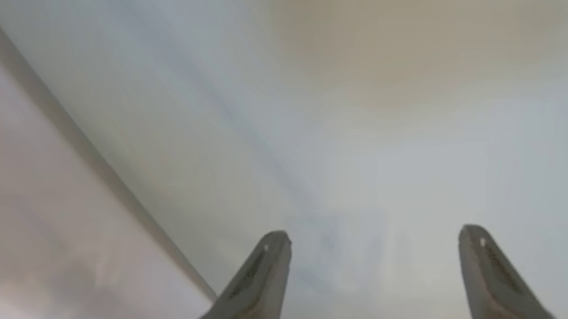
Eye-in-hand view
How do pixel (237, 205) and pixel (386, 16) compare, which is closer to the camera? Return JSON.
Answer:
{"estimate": "pixel (386, 16)"}
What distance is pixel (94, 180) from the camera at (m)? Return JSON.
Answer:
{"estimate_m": 0.237}
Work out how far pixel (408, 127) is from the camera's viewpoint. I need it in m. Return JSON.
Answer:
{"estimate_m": 0.188}
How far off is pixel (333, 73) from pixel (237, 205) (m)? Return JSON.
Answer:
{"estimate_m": 0.102}
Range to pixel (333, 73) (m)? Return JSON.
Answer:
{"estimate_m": 0.173}
